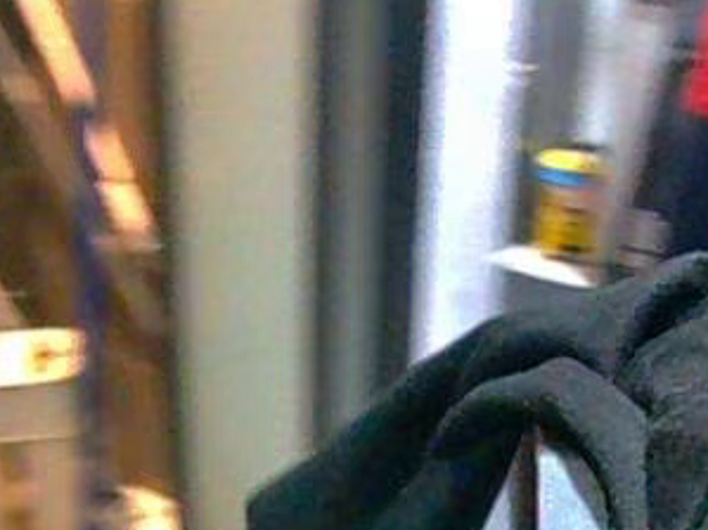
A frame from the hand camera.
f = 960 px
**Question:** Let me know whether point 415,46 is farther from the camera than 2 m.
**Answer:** no

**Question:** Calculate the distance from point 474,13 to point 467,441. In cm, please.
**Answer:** 111 cm

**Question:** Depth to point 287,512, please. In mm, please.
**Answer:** 141 mm

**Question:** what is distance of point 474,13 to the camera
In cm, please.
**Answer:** 116 cm

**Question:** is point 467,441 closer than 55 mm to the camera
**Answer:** no

